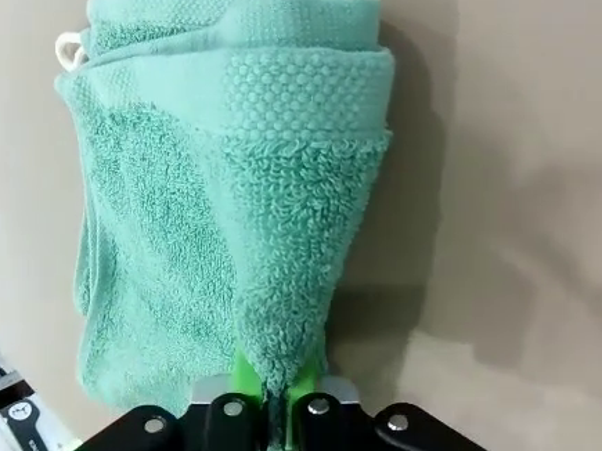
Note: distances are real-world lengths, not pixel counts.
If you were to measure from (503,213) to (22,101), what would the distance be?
291 millimetres

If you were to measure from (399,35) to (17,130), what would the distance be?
0.918 feet

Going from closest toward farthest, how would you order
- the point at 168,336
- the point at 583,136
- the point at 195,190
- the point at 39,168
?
the point at 583,136
the point at 195,190
the point at 168,336
the point at 39,168

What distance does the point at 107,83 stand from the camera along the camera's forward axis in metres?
0.176

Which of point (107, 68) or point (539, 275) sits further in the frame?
point (107, 68)

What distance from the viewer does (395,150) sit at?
13.6cm

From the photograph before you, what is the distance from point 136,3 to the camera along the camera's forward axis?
17.2cm

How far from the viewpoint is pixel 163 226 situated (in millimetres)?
180

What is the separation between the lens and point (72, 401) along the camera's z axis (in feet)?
1.260

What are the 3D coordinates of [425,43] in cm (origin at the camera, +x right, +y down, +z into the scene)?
(3.3, -4.6, 12.0)

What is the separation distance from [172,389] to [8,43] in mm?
246

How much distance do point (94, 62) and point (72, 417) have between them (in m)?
0.349

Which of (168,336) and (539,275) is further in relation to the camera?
(168,336)

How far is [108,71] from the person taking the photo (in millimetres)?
174

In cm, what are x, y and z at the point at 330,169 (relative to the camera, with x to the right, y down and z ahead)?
(0.7, -1.3, 11.2)

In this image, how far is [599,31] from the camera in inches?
3.65

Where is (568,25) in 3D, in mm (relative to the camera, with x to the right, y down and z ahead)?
(62, -45, 97)

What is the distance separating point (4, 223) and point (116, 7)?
27.0 cm

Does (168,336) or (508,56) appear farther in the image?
(168,336)

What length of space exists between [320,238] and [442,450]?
0.055 m

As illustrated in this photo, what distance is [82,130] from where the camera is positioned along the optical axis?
0.192 meters

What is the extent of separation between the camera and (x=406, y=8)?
0.120 meters

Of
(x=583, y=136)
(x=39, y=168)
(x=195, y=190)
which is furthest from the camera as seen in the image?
(x=39, y=168)
